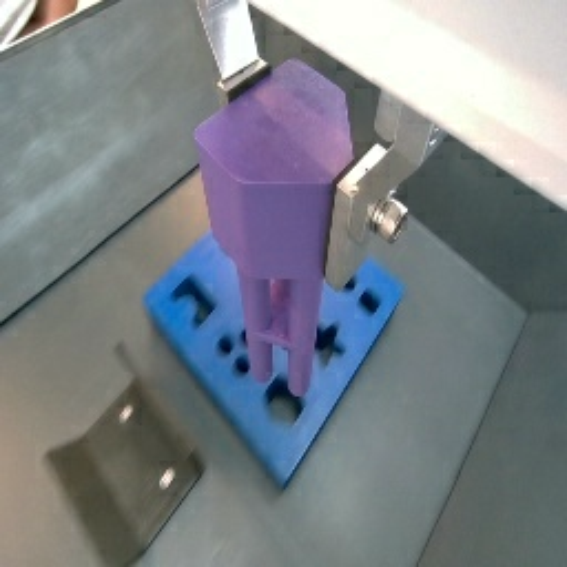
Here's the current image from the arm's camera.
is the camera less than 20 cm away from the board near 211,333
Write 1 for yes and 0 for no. 0
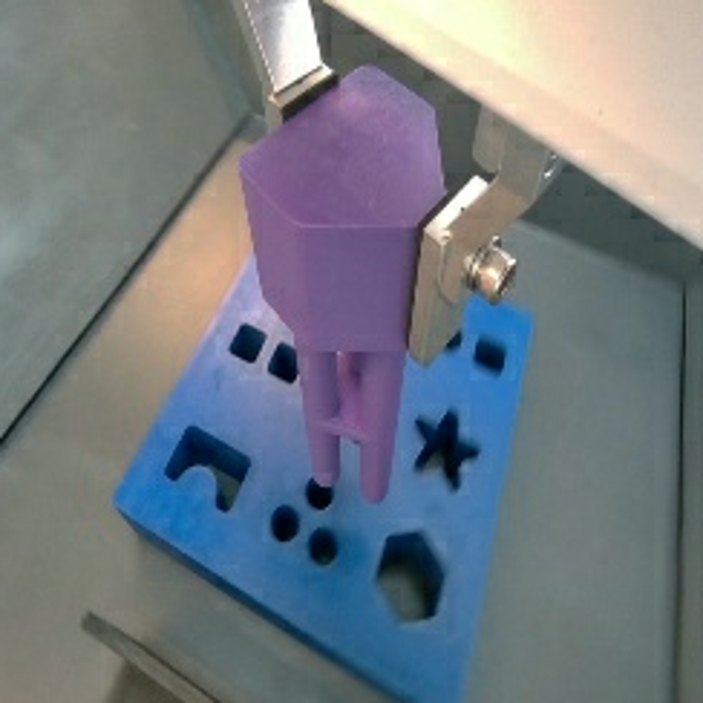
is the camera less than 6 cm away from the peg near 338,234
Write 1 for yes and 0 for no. 0
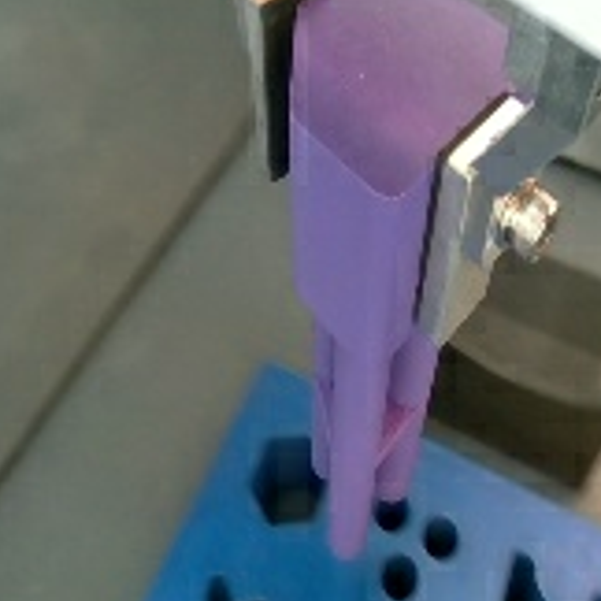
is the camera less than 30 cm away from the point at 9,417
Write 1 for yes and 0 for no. 0
